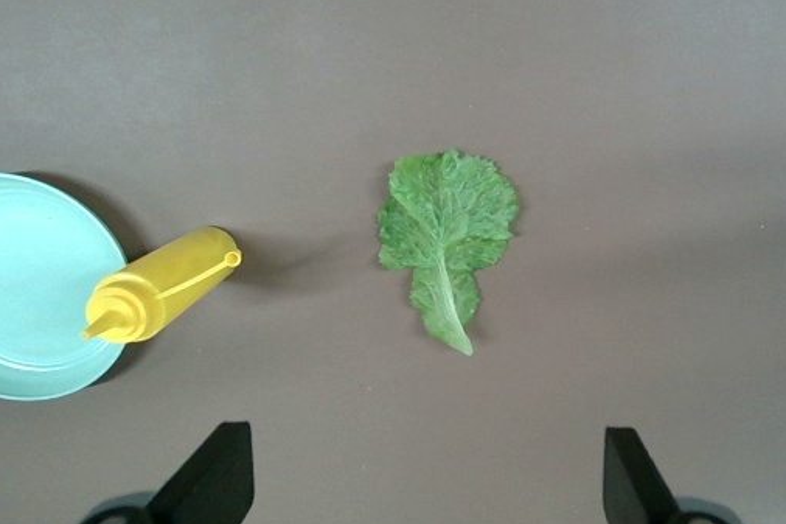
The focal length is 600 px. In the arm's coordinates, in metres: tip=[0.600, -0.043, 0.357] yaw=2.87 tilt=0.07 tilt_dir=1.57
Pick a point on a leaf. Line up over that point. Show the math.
Leaf: pixel (449, 210)
Going straight down, the gripper lands at: (448, 219)
Gap right in the picture ≈ 0.001 m
Gap up in the picture ≈ 0.007 m
Picture right, in the arm's axes = (cos(yaw), sin(yaw)) = (cos(2.87), sin(2.87)) = (-0.963, 0.268)
Picture up, in the arm's axes = (-sin(yaw), cos(yaw)) = (-0.268, -0.963)
Move = gap right × picture right + gap up × picture up = 0.001 × (-0.963, 0.268) + 0.007 × (-0.268, -0.963) = (-0.003, -0.006) m
New position = tip + move = (0.600, -0.043) + (-0.003, -0.006) = (0.597, -0.049) m
Length of the move = √((-0.003)² + (-0.006)²) = 0.007 m
Lined up before moving (within 0.02 m)? 0.007 < 0.02, so yes
